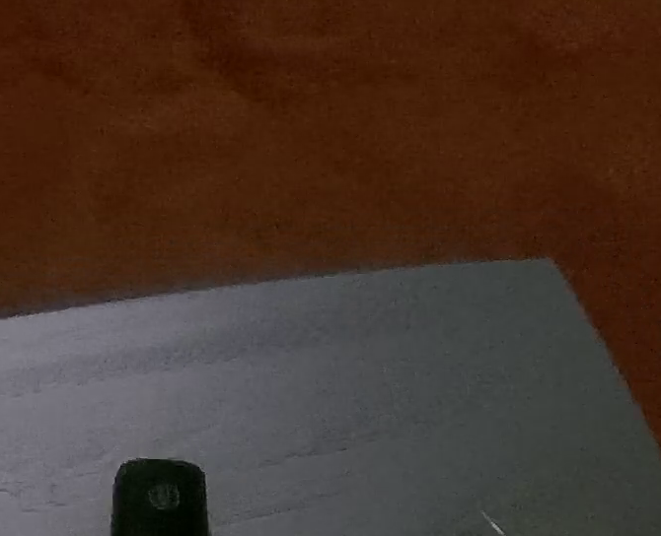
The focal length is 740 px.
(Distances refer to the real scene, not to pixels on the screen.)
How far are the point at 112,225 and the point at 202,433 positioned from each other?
136 mm

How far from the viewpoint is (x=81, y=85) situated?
1.259ft

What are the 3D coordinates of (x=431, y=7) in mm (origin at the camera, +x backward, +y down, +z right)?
(-532, -197, 82)

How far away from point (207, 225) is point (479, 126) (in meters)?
0.189

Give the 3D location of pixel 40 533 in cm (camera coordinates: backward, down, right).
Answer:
(-17.7, 6.9, -7.6)

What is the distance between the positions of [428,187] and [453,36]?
183mm

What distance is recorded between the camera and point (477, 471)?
0.223 m

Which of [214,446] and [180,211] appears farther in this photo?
[180,211]

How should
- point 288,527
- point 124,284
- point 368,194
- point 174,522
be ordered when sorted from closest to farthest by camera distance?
1. point 174,522
2. point 288,527
3. point 124,284
4. point 368,194

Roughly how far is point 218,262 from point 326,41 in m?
0.212

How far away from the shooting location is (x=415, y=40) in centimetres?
48.7

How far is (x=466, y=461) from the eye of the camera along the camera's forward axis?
0.225 meters

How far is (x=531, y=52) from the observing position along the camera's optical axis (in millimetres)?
519

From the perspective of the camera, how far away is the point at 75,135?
35.2cm

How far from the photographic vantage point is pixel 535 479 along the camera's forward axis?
22.7 cm

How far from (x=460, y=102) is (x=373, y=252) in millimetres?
156

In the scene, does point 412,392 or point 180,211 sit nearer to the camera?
point 412,392

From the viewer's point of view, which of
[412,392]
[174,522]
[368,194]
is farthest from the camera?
[368,194]

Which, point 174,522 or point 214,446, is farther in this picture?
point 214,446

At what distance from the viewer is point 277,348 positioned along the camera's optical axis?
0.769ft

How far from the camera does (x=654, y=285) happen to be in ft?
1.218

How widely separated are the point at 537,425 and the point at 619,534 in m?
0.046

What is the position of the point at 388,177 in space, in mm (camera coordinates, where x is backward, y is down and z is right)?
(-375, -46, 30)
